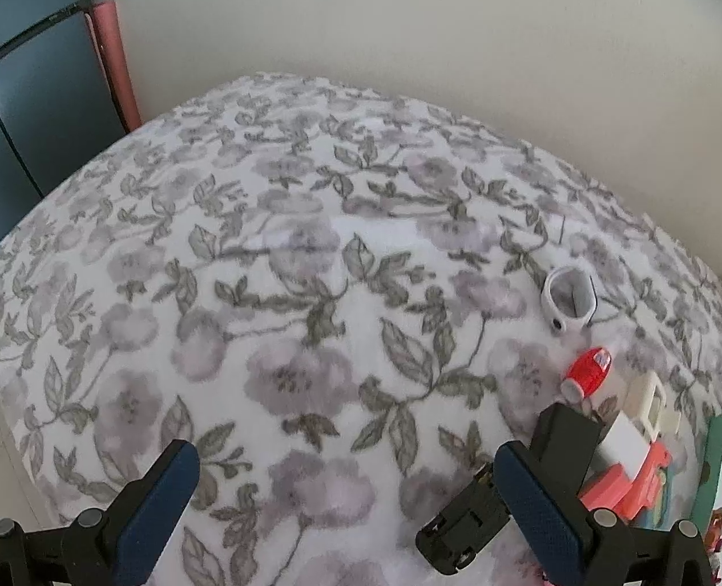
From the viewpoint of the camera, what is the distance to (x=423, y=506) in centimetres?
18.0

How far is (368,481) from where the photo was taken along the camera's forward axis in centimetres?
18.9

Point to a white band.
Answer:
(569, 300)

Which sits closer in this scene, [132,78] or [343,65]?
[343,65]

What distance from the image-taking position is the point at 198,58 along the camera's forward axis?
0.759 meters

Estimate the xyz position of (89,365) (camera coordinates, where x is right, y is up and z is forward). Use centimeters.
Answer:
(-22.9, -5.3, 22.7)

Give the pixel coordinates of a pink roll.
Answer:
(115,55)

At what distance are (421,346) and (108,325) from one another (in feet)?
0.874

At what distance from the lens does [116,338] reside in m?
0.243

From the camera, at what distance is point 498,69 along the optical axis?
430mm

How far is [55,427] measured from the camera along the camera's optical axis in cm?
19.0

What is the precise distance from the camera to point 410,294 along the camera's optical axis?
27.5 centimetres

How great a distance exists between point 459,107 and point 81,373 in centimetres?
61.7

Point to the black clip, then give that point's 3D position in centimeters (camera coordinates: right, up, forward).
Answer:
(463, 525), at (5.7, -12.2, 15.2)

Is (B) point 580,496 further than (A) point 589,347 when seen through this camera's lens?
No

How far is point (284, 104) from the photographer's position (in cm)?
51.3

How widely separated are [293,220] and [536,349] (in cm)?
23.4

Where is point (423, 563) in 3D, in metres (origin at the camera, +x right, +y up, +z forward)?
(0.040, -0.156, 0.158)

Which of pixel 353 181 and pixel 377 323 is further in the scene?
pixel 353 181

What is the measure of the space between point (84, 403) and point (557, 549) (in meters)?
0.310
